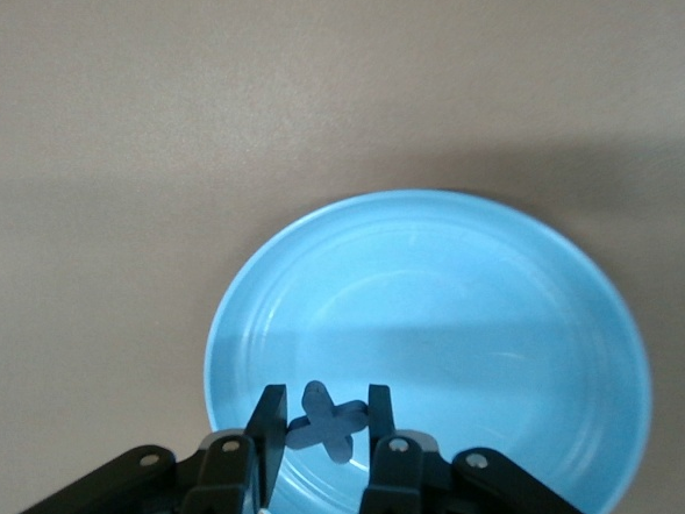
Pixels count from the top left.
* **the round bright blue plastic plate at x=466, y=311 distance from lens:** 21 cm.
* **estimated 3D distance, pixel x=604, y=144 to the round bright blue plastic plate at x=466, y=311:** 9 cm.
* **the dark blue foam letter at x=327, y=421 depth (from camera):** 15 cm.
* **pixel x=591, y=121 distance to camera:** 19 cm.
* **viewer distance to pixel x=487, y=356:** 21 cm.
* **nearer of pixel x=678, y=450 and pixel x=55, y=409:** Pixel x=678, y=450.
